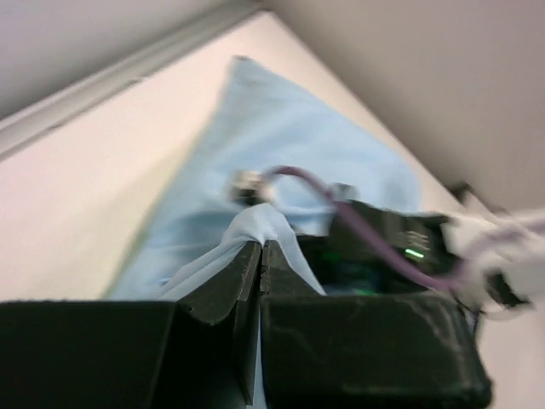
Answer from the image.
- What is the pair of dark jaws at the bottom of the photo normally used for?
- They are used for gripping and holding things.
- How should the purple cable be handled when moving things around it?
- Keep it slack and out of the way so it doesn't get snagged, pinched or sharply bent.
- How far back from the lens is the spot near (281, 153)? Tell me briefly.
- The scene depth at the spot near (281, 153) is 60.8 centimeters.
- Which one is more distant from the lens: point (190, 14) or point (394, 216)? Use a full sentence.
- Depth comparison of point (190, 14) and point (394, 216): the farther is point (190, 14).
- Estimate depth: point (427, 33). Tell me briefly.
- Point (427, 33) sits 71.3 centimeters from the camera.
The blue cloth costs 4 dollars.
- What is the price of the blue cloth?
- 4 dollars
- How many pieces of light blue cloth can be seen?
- There is one piece of light blue cloth.
